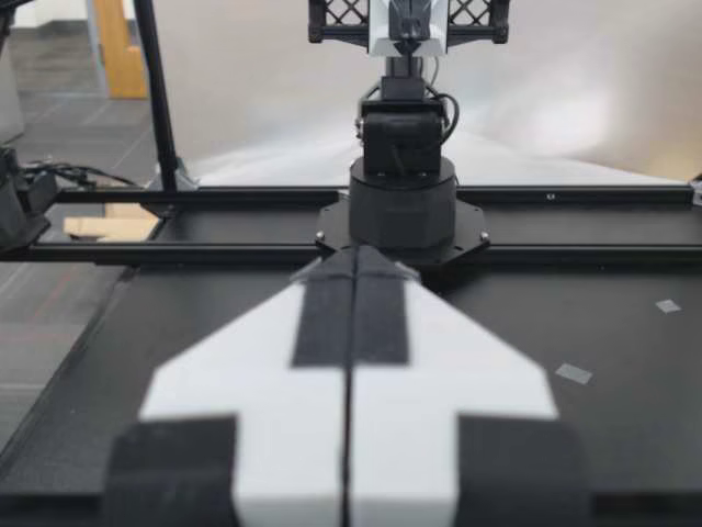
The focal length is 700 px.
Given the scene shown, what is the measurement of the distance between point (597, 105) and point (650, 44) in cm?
10.1

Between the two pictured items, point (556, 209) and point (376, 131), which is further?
point (556, 209)

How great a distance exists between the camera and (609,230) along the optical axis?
2.745 ft

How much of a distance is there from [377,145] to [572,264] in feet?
0.919

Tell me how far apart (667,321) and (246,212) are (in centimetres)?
53.7

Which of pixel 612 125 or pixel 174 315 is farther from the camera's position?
pixel 612 125

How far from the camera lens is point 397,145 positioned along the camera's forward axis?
2.108 feet

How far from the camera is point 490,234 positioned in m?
0.835

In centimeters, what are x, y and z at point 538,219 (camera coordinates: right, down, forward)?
(23.6, -6.8, 86.9)

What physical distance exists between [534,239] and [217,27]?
485 millimetres

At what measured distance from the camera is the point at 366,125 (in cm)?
63.0

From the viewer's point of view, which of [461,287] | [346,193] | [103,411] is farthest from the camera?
[346,193]

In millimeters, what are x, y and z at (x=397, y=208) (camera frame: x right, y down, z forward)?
(48, -63, 668)

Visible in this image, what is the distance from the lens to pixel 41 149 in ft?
10.584

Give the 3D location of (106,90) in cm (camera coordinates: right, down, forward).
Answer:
(-137.2, -104.4, 397.6)

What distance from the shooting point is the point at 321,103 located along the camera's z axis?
97.7 cm

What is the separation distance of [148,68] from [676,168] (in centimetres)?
73.1

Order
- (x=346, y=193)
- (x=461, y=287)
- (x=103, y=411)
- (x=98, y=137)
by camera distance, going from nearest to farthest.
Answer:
(x=103, y=411)
(x=461, y=287)
(x=346, y=193)
(x=98, y=137)

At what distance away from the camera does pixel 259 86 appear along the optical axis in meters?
0.955

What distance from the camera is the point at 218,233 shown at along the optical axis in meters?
0.889

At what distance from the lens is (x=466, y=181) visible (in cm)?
94.9

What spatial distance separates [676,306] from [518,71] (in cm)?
42.1

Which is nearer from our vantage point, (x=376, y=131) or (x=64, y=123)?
(x=376, y=131)
